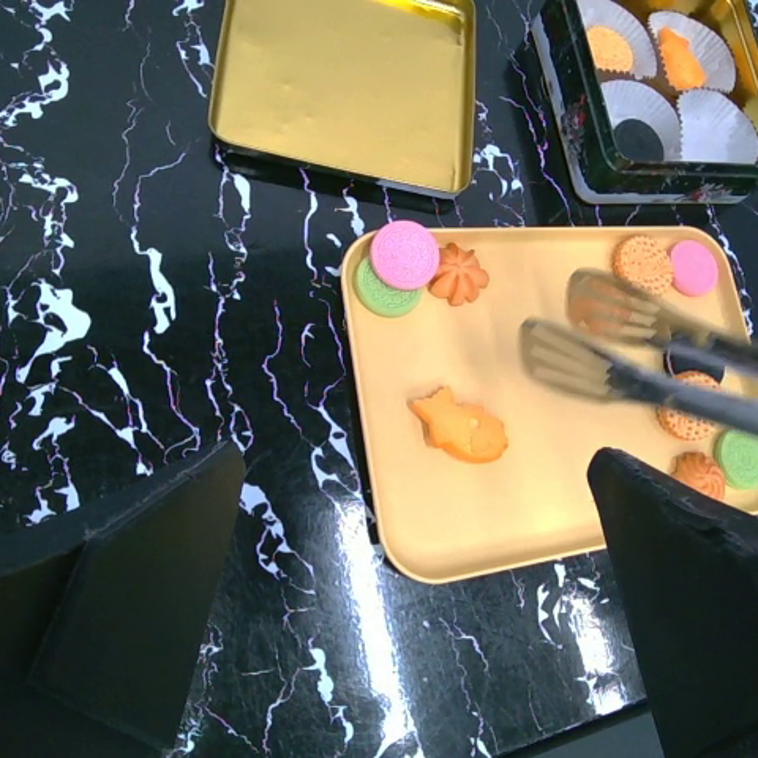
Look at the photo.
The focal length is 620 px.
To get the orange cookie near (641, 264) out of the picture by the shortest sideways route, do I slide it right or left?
right

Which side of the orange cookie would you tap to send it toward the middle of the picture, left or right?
right

